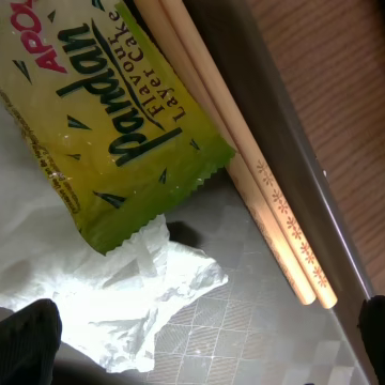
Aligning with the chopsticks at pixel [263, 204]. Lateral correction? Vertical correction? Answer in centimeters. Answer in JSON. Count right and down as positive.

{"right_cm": 2.0, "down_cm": -1.1}

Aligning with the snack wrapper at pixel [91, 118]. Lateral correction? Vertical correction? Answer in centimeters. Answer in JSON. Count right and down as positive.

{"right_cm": -3.3, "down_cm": -4.8}

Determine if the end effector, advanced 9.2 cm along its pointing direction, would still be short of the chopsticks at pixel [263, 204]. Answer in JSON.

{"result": false}

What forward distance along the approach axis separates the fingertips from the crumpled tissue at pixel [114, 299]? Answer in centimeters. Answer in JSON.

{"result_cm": 1.5}

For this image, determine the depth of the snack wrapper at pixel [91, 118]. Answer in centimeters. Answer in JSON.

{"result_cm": 9.6}

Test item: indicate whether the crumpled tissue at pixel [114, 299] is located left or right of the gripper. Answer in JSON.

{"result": "left"}

